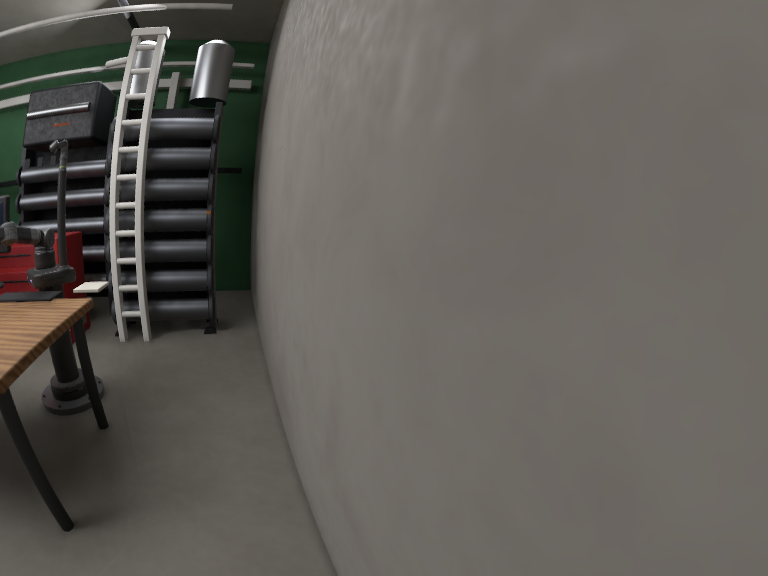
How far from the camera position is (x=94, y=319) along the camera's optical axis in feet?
8.871

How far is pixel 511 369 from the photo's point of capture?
10.17 inches

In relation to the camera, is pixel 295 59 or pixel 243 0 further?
pixel 243 0

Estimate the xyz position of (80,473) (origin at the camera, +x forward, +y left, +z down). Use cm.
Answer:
(97.4, 141.6, 86.6)

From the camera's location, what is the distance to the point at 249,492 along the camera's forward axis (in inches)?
47.60

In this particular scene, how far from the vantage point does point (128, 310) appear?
8.044 ft

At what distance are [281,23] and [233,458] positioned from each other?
344.4 cm

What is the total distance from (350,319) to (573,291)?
45.4 centimetres

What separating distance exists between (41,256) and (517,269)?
2.227m

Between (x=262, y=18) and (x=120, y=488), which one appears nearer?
(x=120, y=488)

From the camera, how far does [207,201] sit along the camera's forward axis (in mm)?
2663

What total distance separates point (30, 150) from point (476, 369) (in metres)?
4.641

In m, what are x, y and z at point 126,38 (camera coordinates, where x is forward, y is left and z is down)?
(2.707, 3.379, -3.274)

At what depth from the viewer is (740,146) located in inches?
3.60

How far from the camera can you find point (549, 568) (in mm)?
193

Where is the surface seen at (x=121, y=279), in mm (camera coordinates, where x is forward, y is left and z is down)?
(2375, 2293, -74)

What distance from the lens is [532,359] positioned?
238 millimetres

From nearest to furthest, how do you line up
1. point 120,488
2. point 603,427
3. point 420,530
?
point 603,427
point 420,530
point 120,488

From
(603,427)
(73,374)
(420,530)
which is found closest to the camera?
(603,427)

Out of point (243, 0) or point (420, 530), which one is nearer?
point (420, 530)

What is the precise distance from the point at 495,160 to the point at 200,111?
3352mm

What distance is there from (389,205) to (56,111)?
3.852m

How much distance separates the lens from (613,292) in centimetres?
17.6
